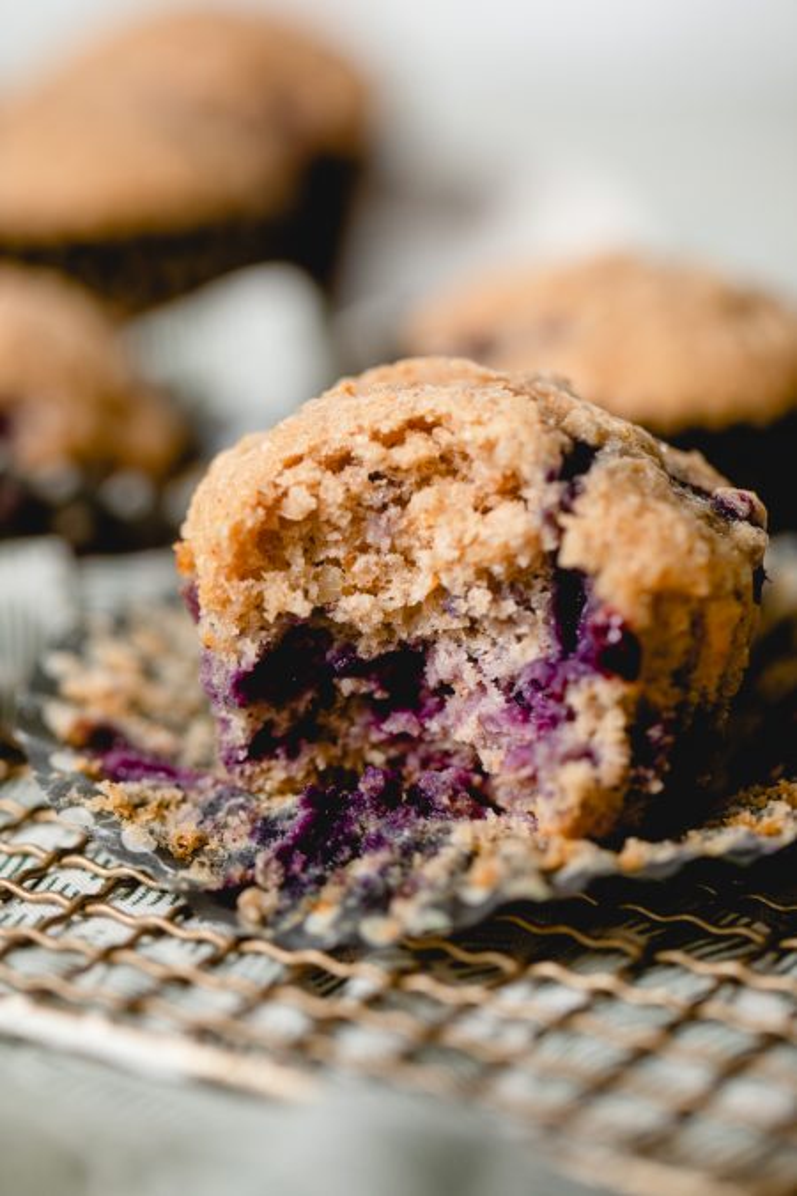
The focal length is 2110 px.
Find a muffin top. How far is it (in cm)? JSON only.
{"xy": [456, 509], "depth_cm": 24.9}
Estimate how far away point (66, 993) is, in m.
0.224
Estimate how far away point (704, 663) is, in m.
0.245
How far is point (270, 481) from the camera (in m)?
0.254
